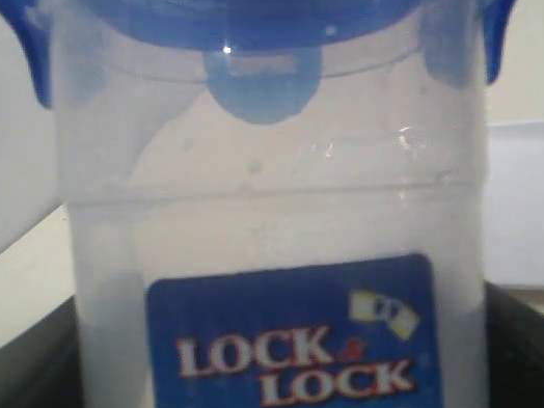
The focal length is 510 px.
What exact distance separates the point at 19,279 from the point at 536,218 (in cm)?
38.0

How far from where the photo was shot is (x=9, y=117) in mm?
477

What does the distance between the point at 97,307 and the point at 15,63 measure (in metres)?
0.463

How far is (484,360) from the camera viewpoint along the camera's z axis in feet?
0.281

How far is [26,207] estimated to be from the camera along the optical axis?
49.9 cm

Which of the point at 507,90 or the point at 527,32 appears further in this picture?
the point at 527,32

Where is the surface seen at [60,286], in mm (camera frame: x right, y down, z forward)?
(-159, 62, 390)

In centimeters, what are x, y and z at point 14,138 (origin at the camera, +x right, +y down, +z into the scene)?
(-24.1, -6.1, 48.2)

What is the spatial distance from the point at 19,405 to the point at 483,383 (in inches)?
2.77

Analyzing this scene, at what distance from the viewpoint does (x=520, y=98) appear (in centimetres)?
46.8

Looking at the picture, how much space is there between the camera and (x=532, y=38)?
0.587 metres

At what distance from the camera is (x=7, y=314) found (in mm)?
377

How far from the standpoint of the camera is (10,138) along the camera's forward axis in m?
0.479

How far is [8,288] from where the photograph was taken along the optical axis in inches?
16.02

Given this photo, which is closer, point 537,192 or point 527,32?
point 537,192

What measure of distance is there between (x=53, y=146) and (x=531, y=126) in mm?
441

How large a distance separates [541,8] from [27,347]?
2.503 feet

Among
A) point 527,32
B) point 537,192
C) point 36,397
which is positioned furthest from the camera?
point 527,32

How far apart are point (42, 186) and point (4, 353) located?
1.549 ft

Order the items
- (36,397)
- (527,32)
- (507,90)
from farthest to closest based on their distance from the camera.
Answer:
(527,32) → (507,90) → (36,397)

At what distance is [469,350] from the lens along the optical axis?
9.1 cm

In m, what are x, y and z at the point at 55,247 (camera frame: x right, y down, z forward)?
(-0.185, 0.037, 0.442)
